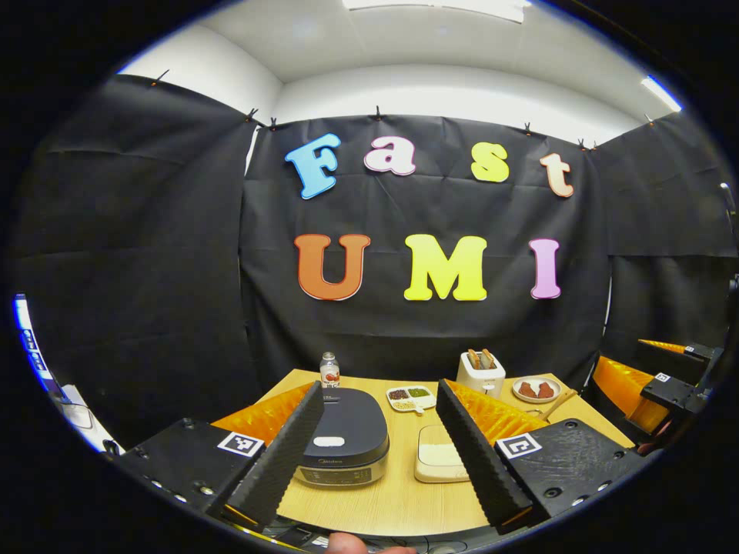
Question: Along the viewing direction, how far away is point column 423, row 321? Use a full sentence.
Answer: The distance from the camera to point column 423, row 321 comes out to 920 millimeters.

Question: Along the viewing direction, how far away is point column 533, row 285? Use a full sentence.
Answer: The distance from the camera to point column 533, row 285 comes out to 827 millimeters.

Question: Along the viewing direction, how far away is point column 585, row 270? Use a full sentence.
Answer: The distance from the camera to point column 585, row 270 comes out to 729 millimeters.

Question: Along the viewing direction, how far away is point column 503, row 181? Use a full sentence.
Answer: The distance from the camera to point column 503, row 181 comes out to 857 millimeters.

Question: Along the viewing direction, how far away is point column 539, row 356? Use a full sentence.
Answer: The distance from the camera to point column 539, row 356 comes out to 790 millimeters.

